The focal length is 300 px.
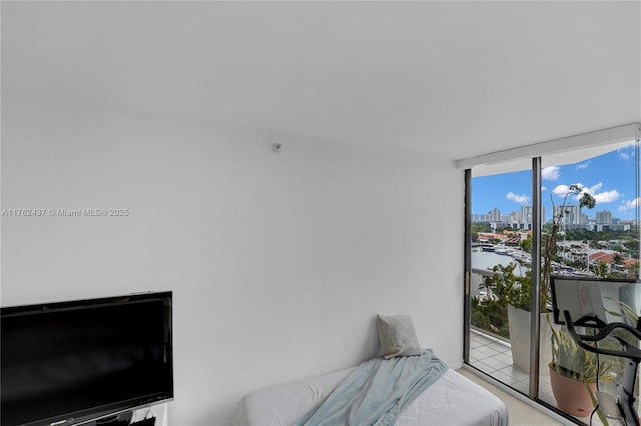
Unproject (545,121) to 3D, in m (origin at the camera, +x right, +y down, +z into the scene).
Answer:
(1.63, -0.66, 2.19)

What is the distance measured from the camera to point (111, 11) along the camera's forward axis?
1074mm

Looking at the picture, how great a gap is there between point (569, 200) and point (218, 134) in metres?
3.12

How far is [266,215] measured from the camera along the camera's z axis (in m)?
2.57

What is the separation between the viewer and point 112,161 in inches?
80.4

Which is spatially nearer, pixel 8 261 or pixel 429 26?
pixel 429 26

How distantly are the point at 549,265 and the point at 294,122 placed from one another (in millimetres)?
2724

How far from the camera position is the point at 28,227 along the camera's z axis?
1.83 m

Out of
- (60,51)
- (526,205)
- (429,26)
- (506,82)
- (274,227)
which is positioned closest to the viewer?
(429,26)

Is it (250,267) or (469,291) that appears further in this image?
(469,291)

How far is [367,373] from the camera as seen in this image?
2686mm

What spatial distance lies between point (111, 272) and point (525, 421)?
11.8ft

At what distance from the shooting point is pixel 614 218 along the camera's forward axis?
2469mm

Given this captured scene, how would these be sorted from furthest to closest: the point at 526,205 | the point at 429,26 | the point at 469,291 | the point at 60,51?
the point at 469,291 → the point at 526,205 → the point at 60,51 → the point at 429,26

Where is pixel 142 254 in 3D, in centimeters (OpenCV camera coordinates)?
(-125, 29, 212)

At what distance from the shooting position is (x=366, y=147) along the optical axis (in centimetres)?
303

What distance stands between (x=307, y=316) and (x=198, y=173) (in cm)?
155

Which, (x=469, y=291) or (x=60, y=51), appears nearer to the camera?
(x=60, y=51)

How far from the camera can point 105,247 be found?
202 centimetres

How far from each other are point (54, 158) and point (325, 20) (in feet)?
6.21

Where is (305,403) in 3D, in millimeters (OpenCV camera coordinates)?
(-110, 1446, 2285)

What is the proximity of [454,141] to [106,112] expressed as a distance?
280 cm

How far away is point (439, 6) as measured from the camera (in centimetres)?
102
